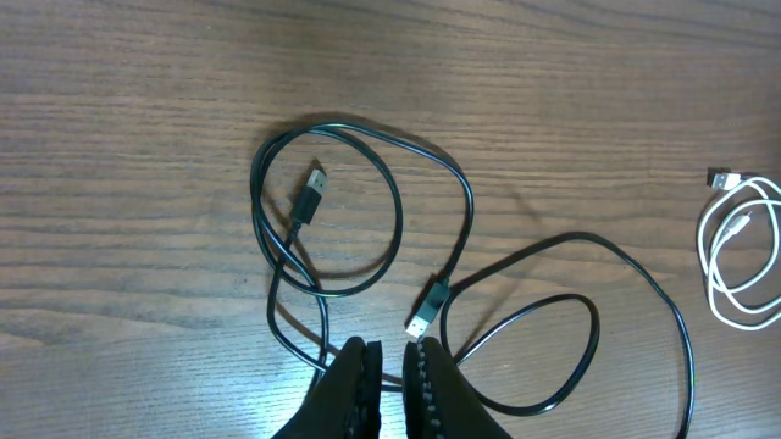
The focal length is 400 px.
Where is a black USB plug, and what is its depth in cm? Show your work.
Pixel: (308, 201)
Endpoints: (299, 220), (321, 170)
Apparent span = √((321 − 299)² + (220 − 170)²) = 55 px
Physical span ≈ 3.5 cm
Distance = focal length × physical span / apparent span = 400 × 3.5 / 55 = 25.5 cm
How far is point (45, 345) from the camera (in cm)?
22.5
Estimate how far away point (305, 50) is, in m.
0.250
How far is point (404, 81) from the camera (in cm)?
26.6
